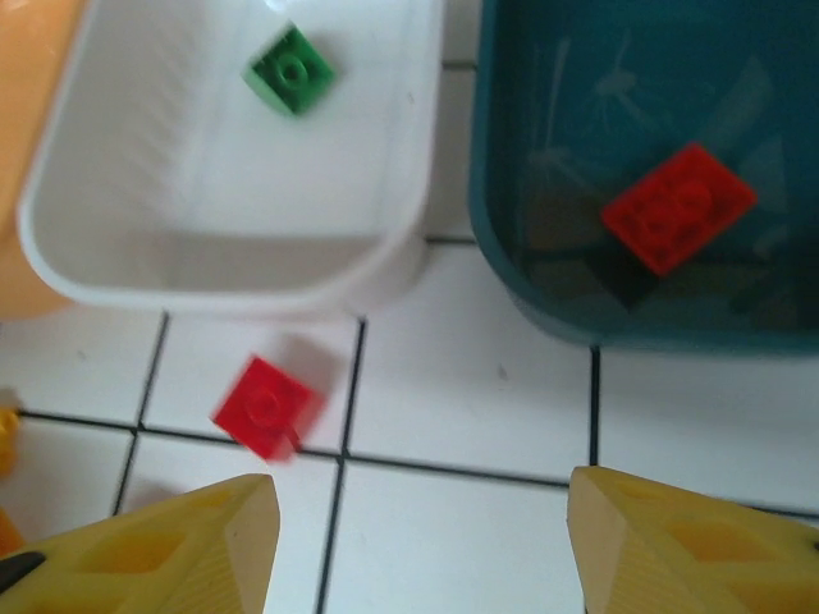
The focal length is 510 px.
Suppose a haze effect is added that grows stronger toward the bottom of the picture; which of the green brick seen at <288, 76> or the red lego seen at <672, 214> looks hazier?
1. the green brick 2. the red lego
2.

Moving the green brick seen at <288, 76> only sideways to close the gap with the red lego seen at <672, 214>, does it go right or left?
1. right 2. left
1.

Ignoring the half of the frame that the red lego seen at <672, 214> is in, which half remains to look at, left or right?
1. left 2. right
1.

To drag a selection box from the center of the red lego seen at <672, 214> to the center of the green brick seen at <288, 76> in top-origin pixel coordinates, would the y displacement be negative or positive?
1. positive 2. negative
2.

